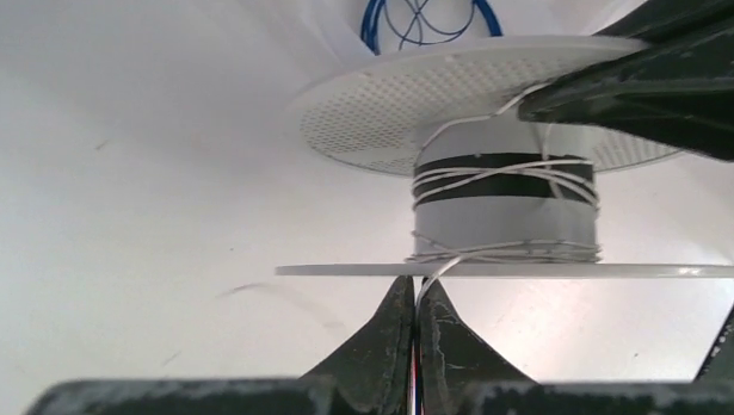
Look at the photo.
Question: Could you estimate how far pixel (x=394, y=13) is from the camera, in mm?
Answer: 429 mm

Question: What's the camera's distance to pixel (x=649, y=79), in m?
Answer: 0.14 m

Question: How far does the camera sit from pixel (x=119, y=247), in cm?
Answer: 38 cm

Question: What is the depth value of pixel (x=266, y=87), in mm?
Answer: 408 mm

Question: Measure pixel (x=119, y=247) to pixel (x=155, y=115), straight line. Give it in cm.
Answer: 10 cm

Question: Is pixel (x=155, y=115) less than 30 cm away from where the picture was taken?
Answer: no

